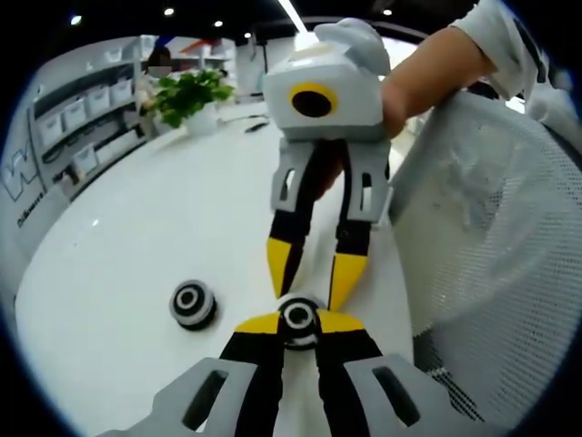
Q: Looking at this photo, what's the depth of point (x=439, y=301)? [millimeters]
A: About 149 millimeters.
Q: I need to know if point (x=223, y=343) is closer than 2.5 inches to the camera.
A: no
